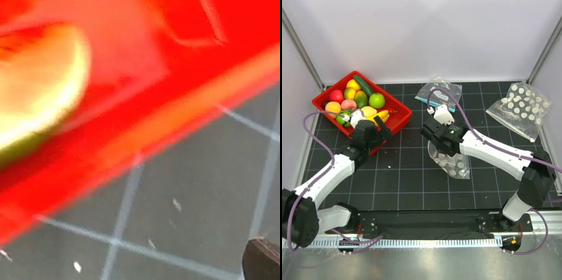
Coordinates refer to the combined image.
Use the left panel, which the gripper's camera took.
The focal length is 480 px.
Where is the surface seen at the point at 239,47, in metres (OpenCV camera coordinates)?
(0.062, -0.058, 0.312)

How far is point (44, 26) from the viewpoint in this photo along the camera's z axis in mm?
262

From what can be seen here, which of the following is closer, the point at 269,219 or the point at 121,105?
the point at 121,105

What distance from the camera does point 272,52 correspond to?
0.254 m

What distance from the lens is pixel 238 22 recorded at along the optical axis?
0.318m

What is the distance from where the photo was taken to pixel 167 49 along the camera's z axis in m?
0.311

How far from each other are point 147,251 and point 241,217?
79 millimetres

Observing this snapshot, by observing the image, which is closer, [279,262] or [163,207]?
[279,262]

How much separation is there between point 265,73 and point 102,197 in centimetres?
11.4

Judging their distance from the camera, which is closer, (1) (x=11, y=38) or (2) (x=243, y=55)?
(1) (x=11, y=38)

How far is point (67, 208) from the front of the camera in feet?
0.889

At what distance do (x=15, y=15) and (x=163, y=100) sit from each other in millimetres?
94

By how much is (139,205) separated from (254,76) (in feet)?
0.341

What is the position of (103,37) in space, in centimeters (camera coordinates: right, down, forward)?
(-2.2, -6.0, 28.9)

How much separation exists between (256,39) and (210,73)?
0.052 m

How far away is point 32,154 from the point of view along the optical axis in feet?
0.726

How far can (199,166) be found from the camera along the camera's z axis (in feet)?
1.050

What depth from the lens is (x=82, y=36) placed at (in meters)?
0.283

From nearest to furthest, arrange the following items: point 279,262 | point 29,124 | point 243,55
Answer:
point 279,262, point 29,124, point 243,55

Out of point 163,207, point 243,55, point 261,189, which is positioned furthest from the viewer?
point 261,189

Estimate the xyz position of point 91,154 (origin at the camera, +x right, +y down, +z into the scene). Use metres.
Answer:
(-0.020, 0.006, 0.196)

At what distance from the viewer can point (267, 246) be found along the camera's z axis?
0.133 metres
